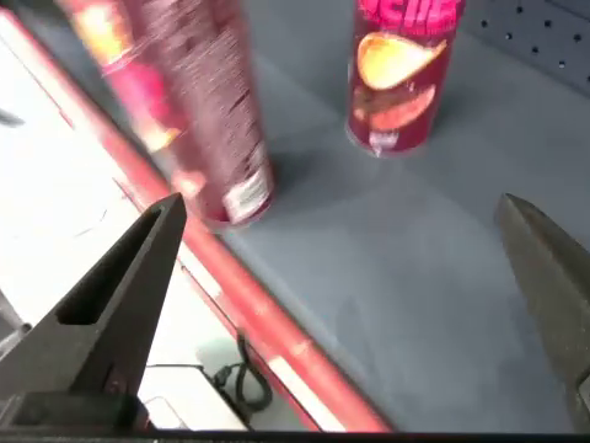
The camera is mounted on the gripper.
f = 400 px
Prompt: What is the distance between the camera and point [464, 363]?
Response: From the viewpoint of this photo, point [464, 363] is 23 centimeters away.

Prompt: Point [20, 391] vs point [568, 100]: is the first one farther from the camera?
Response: no

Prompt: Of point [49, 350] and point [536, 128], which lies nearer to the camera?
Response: In the depth comparison of point [49, 350] and point [536, 128], the closer one is point [49, 350].

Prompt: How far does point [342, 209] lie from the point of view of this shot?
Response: The picture puts point [342, 209] at a depth of 29 centimeters.

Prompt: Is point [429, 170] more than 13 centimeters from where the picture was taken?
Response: yes

